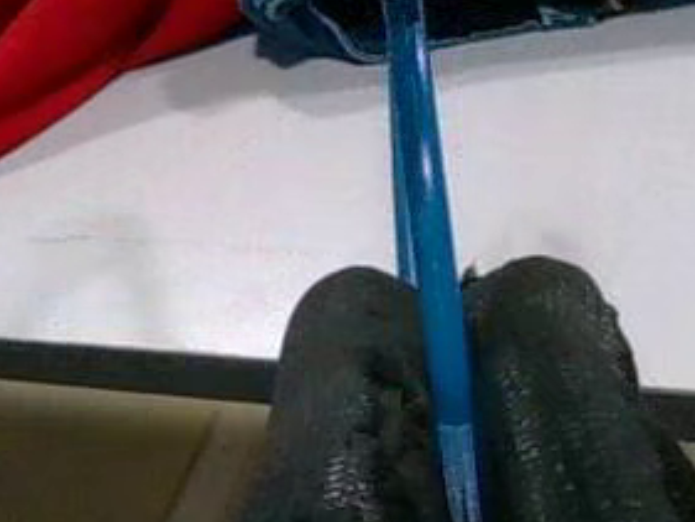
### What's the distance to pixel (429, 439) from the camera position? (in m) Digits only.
0.070

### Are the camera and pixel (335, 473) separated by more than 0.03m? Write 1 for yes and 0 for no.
1

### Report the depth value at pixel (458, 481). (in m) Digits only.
0.069

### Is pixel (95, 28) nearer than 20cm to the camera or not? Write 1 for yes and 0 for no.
0

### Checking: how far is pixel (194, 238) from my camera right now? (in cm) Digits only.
27.8

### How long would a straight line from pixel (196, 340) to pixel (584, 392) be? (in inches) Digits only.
7.1

